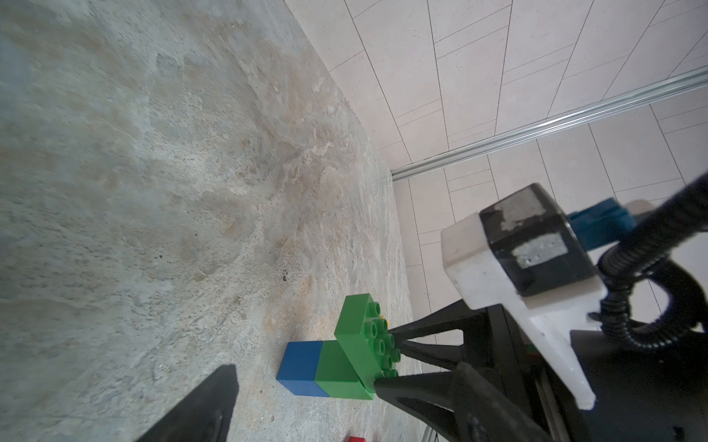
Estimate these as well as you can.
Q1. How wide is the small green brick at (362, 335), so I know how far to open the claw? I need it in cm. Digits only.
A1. 3.3

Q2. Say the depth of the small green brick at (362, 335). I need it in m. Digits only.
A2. 0.152

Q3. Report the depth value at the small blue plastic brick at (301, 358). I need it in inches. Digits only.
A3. 8.1

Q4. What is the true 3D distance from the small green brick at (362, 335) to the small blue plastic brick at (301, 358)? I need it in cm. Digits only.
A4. 8.1

